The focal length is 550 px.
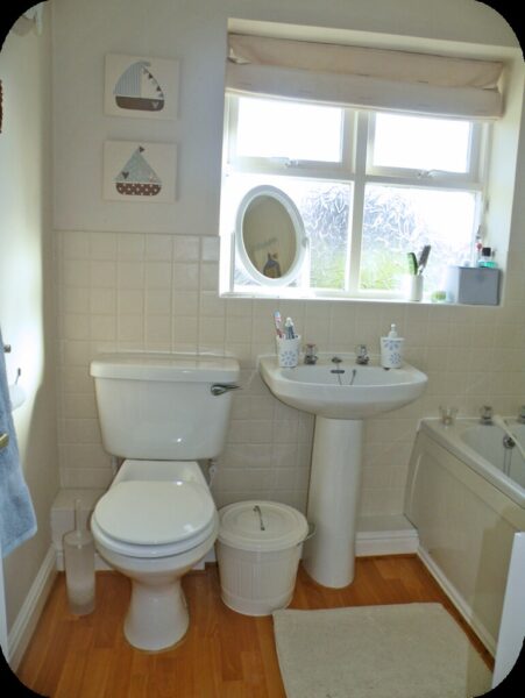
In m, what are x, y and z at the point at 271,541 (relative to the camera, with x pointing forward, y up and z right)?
(1.90, -0.66, 0.03)

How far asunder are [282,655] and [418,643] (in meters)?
0.45

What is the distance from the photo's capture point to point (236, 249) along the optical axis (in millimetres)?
2248

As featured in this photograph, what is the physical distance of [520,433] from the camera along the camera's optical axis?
2.32 meters

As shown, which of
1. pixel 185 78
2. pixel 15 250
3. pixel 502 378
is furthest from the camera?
pixel 502 378

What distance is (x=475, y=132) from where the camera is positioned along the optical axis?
2.46m

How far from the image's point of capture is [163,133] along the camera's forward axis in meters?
2.04

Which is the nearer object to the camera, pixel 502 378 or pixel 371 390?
pixel 371 390

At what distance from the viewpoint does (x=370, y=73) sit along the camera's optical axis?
7.32 feet

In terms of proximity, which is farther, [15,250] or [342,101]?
[342,101]

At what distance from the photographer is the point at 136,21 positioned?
6.47 feet

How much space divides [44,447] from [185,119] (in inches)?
51.1

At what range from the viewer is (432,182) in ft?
7.98

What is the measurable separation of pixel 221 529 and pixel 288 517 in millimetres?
258

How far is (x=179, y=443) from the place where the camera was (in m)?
2.02

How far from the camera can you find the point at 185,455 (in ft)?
6.68

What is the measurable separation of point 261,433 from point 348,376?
43 centimetres

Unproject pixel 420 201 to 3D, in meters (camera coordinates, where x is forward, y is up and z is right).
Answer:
(2.46, 0.65, 0.70)

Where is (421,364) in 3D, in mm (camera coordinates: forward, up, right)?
(2330, -66, 670)

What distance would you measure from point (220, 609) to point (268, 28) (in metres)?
2.14

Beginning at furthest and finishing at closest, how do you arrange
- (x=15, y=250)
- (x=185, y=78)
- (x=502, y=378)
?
(x=502, y=378)
(x=185, y=78)
(x=15, y=250)

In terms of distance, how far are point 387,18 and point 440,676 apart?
7.45ft
